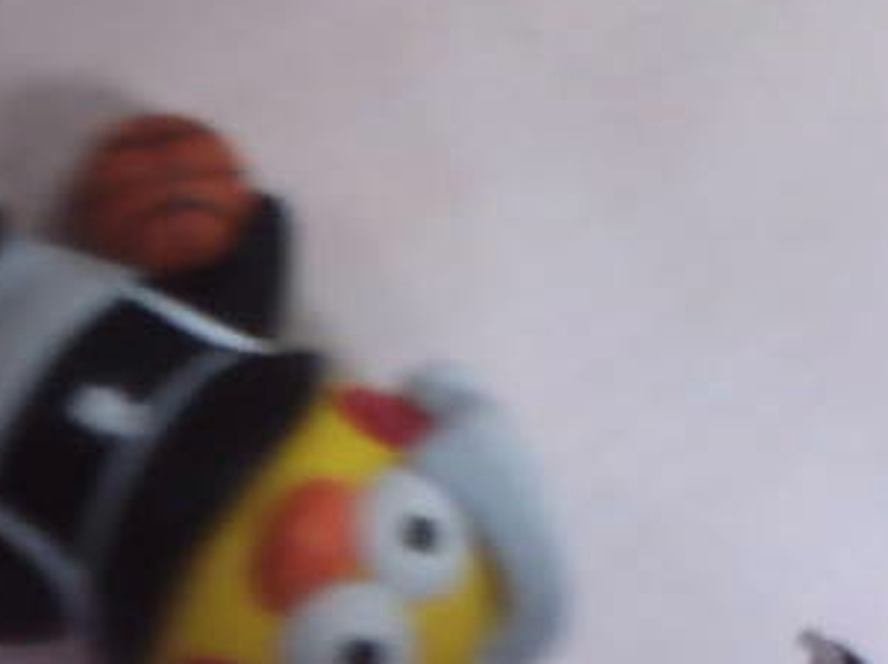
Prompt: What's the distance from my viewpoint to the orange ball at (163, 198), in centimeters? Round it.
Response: About 11 cm

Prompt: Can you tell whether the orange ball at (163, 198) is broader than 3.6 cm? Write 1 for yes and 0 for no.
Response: 0

